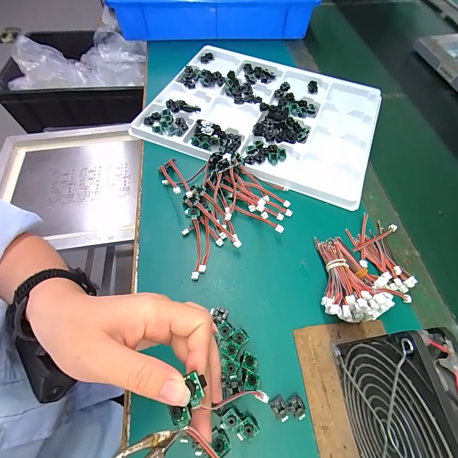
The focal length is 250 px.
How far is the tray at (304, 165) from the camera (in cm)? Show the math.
Edge pixels: (131, 122), (360, 200)
Actual size ≈ 41.1 cm
Apparent size = √((360 − 131)² + (200 − 122)²) = 242 px
Depth = focal length × actual size / apparent size = 250 × 41.1 / 242 = 42.5 cm
